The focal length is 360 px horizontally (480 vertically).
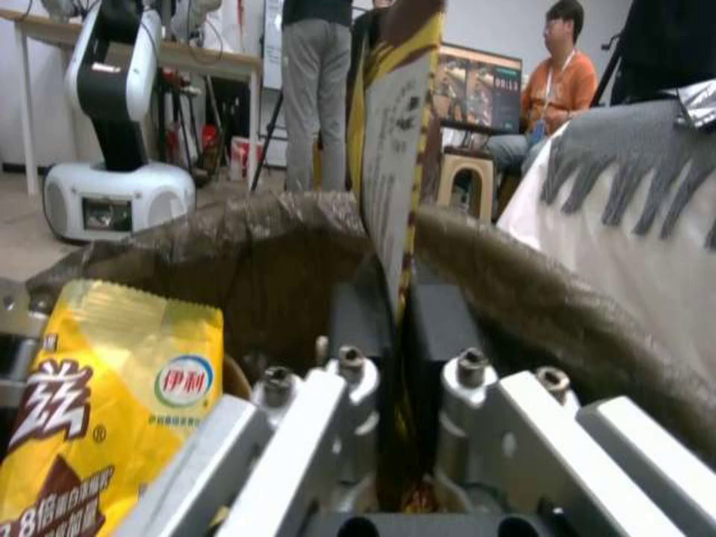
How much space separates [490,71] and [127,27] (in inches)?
65.67

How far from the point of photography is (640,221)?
51.4cm

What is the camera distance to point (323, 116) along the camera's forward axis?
1663 millimetres

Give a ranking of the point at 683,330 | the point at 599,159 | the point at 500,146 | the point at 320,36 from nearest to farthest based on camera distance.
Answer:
the point at 683,330, the point at 599,159, the point at 320,36, the point at 500,146

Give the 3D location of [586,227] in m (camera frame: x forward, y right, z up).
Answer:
(0.606, 0.379, 0.051)

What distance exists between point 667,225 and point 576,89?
190.4 centimetres

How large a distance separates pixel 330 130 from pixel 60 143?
1.809 m

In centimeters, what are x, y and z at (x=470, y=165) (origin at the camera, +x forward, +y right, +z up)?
(187.4, 57.2, 39.5)

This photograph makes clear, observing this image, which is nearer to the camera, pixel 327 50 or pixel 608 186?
pixel 608 186

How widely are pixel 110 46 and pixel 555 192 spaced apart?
4.789ft

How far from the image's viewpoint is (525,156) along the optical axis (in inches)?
82.13

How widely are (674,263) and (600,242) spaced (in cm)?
11.7

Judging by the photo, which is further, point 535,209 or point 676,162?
point 535,209

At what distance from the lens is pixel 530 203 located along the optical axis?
69.9 centimetres

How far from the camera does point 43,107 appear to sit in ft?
7.106

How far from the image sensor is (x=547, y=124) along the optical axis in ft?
6.812

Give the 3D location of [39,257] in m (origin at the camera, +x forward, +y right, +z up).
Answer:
(1.396, -1.229, 0.031)

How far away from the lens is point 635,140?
1.742 ft

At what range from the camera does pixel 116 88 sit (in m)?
1.175

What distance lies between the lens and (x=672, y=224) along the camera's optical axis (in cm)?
46.9

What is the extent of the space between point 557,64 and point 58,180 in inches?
99.23

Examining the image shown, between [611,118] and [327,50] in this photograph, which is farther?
[327,50]

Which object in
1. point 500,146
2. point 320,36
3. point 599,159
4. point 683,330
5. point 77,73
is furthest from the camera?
point 500,146
